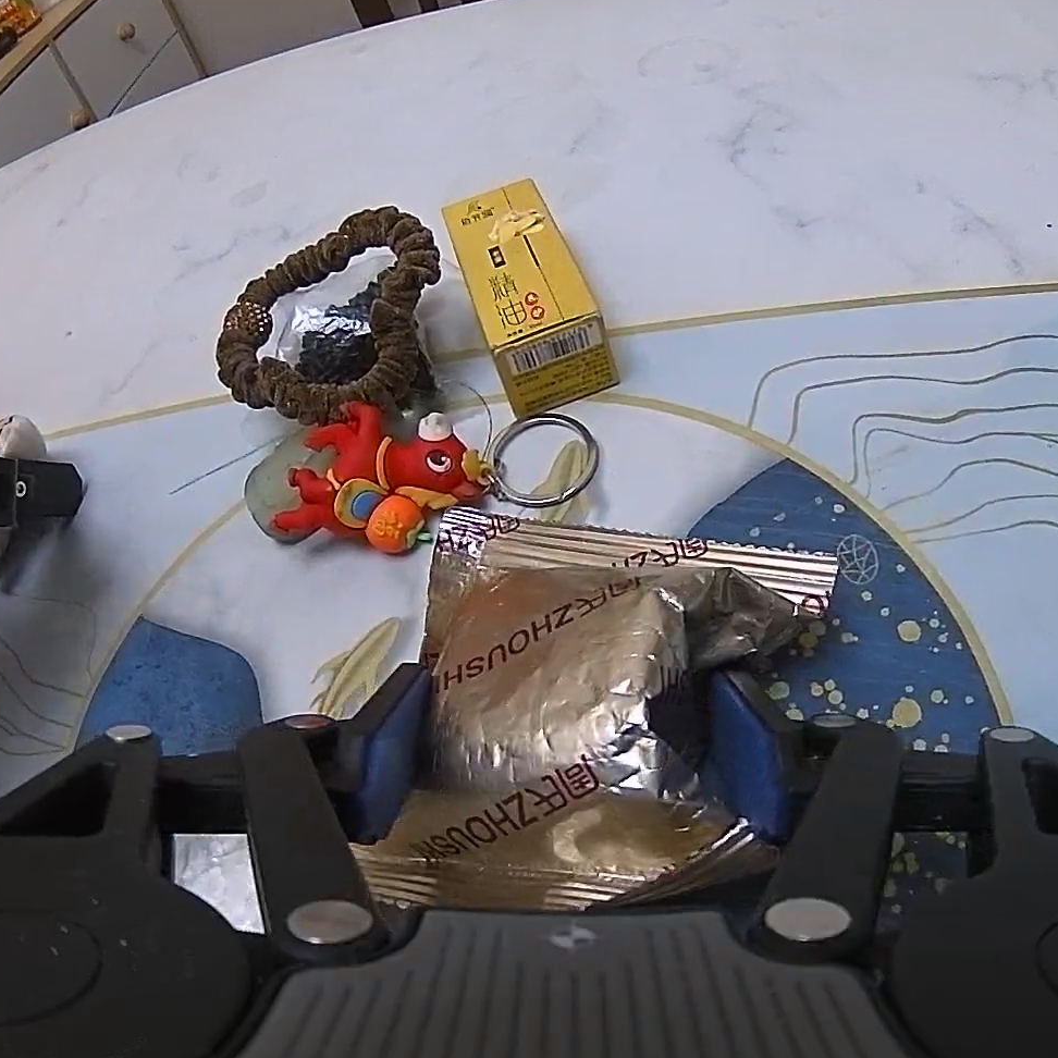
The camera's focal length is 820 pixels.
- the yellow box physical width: 1.2 inches
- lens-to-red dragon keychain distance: 8.0 inches
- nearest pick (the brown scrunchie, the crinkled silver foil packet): the crinkled silver foil packet
